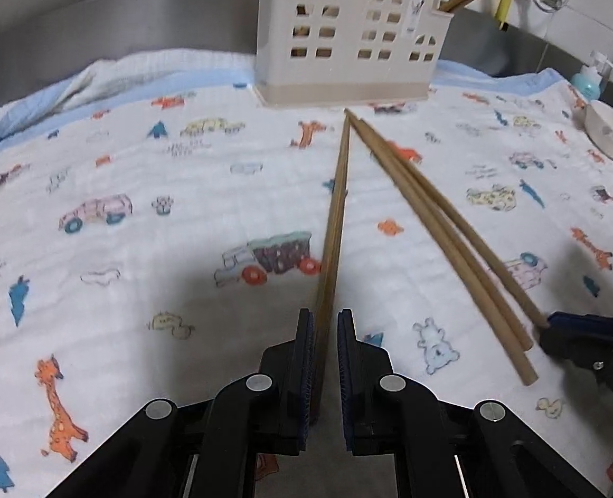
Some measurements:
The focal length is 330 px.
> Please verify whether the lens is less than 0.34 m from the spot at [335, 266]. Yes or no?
yes
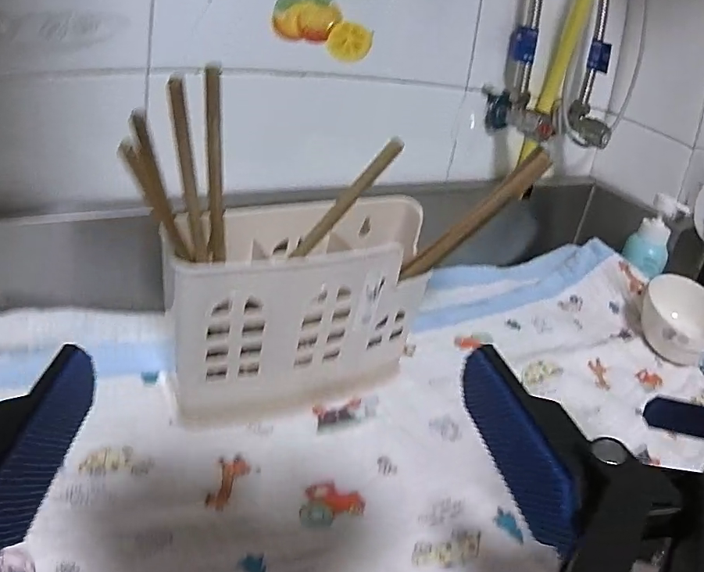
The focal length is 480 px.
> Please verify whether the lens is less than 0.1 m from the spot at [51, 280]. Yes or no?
no
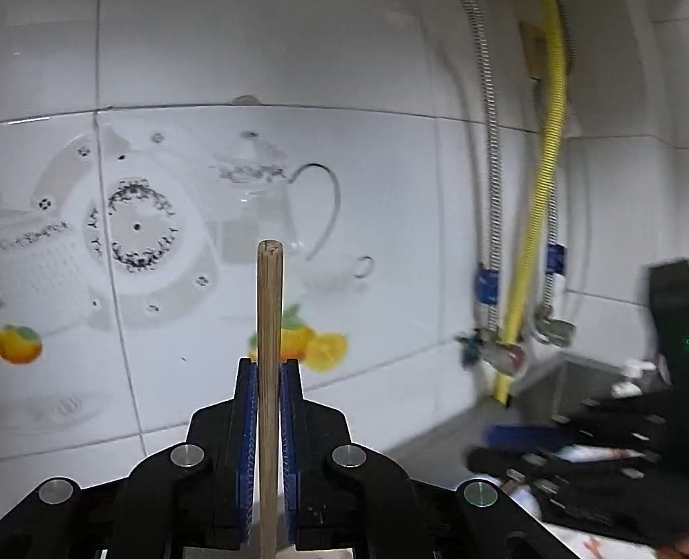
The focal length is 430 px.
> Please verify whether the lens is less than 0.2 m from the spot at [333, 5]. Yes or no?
no
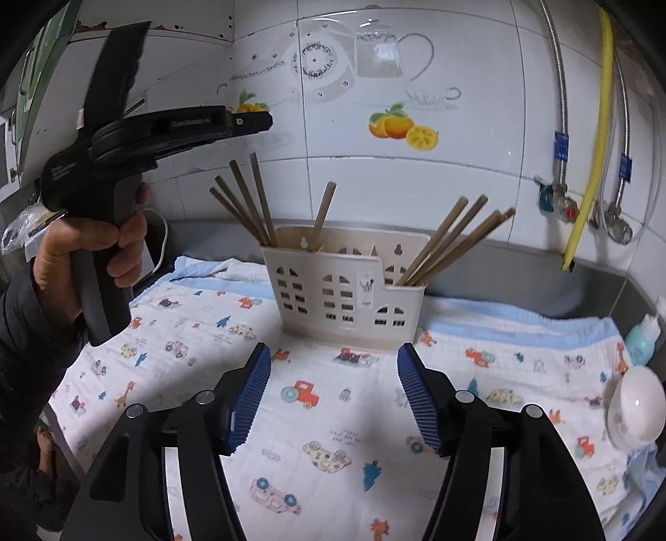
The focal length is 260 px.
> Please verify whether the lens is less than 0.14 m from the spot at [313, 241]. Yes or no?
no
